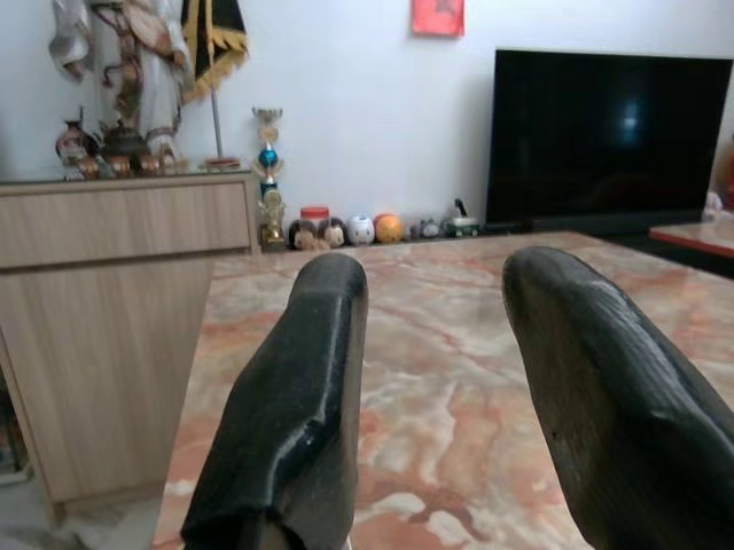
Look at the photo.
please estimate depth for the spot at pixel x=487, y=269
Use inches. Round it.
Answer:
33
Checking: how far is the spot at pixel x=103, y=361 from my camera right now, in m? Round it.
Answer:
1.02
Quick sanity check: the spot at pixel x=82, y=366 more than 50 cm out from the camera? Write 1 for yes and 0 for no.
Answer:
1
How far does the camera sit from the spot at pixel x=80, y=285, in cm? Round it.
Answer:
97
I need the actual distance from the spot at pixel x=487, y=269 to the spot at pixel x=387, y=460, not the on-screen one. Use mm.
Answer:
533
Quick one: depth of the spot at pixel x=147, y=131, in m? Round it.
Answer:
1.17
